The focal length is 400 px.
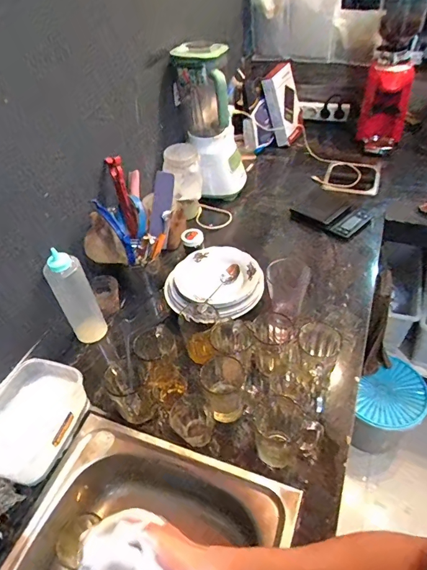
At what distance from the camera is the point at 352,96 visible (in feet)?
4.300

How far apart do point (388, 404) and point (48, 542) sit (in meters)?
1.121

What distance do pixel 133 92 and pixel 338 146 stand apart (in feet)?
3.063

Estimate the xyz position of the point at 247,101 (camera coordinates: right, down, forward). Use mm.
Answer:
(118, -628, 1360)

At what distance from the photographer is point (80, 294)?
2.602ft

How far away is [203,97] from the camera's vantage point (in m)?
1.016

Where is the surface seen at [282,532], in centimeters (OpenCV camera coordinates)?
(10.2, 37.0, 58.8)

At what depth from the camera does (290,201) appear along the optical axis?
1255 mm

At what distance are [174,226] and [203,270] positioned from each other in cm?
20.1

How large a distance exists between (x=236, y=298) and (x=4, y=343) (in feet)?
1.517

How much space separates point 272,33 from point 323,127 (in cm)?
37.8

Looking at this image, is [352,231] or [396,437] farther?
[396,437]

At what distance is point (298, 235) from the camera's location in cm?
105.5

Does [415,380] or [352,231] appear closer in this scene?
[352,231]

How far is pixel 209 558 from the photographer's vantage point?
412 mm

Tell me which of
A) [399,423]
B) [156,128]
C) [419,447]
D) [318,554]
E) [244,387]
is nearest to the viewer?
[318,554]

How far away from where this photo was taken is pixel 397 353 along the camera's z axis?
150.8 cm

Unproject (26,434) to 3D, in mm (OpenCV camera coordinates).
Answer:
(-336, 269, 704)

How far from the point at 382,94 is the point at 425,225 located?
0.456 metres

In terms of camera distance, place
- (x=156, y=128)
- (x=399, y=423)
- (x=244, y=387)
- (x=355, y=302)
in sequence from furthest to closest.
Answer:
(x=399, y=423)
(x=156, y=128)
(x=355, y=302)
(x=244, y=387)

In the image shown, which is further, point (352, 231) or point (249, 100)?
point (249, 100)

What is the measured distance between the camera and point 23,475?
65.9 cm

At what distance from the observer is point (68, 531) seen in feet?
2.048
